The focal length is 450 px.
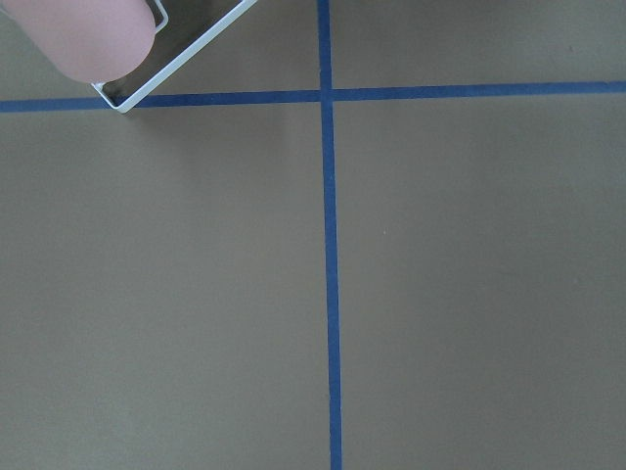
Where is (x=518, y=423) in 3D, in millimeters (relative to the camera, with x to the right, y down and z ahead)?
(174, 157, 385)

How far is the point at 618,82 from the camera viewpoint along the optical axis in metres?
0.38

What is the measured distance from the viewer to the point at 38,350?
38.3cm

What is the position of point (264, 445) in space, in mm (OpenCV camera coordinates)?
(-41, 175, 385)

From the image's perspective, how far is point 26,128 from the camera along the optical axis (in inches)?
14.89

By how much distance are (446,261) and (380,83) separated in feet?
0.52

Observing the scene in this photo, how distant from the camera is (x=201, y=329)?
382mm

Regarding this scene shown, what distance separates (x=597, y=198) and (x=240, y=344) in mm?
323

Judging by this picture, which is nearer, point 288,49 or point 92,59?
point 92,59

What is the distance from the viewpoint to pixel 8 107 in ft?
1.24

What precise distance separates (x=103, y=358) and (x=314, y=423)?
0.19 m

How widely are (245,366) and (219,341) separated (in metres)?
0.03

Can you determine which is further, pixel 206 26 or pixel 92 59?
pixel 206 26

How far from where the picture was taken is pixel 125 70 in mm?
309

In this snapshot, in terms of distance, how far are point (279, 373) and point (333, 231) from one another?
0.13 metres

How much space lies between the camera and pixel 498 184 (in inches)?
14.94

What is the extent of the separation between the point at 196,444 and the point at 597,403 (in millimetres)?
342

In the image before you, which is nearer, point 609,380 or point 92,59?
point 92,59

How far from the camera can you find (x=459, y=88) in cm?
37.8

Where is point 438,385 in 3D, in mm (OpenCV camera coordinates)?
(106, 124, 384)

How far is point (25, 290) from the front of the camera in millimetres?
382
